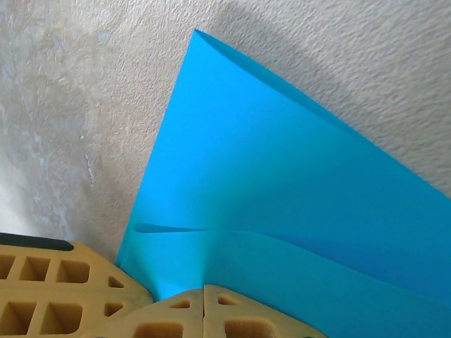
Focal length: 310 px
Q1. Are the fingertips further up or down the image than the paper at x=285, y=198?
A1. In the image, the fingertips appear further down.

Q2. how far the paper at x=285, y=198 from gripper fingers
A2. About 46 millimeters from the paper at x=285, y=198.

